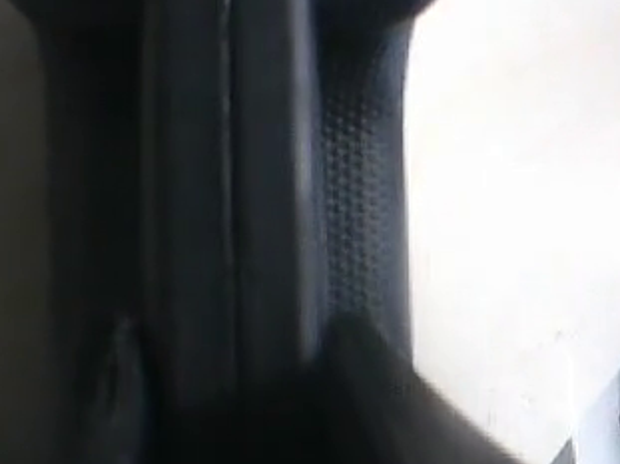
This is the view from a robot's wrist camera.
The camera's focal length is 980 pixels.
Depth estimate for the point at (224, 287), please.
11.0 centimeters

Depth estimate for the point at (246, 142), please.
11.1 centimeters

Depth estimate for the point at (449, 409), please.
9.4 centimeters

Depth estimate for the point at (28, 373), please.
27.9 centimeters

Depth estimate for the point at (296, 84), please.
11.3 centimeters

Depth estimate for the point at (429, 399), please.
9.5 centimeters

